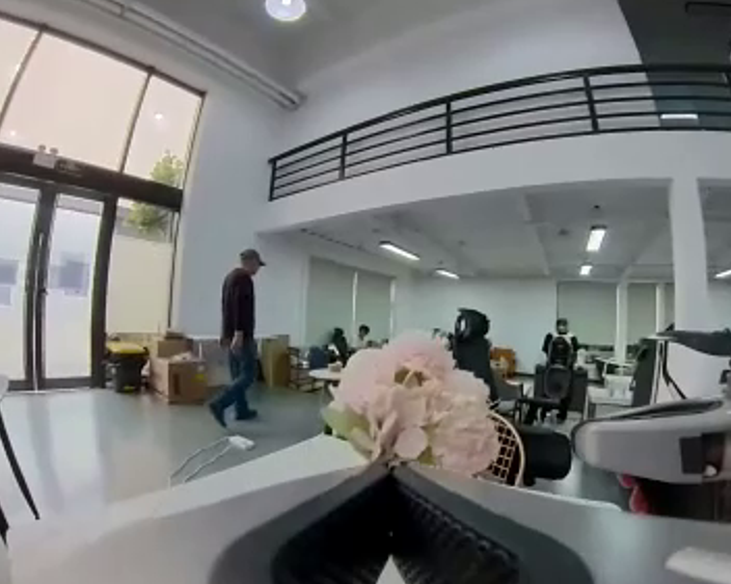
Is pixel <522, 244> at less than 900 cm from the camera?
Yep

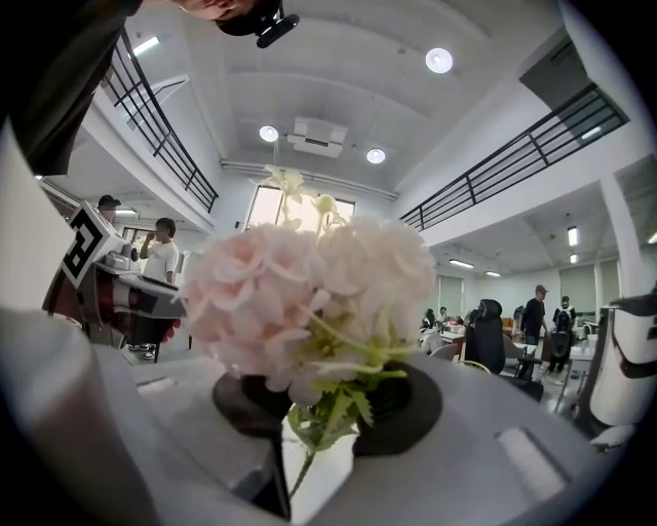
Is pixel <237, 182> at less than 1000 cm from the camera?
Yep

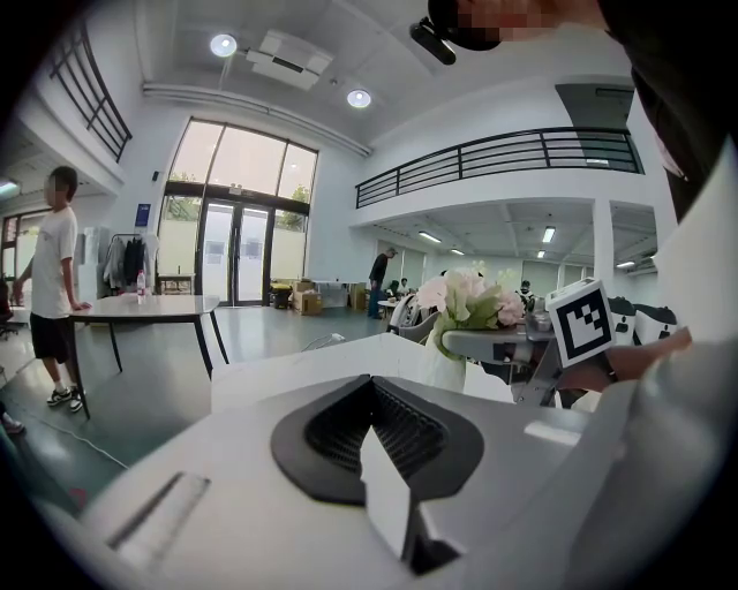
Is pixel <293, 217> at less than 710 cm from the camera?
Yep

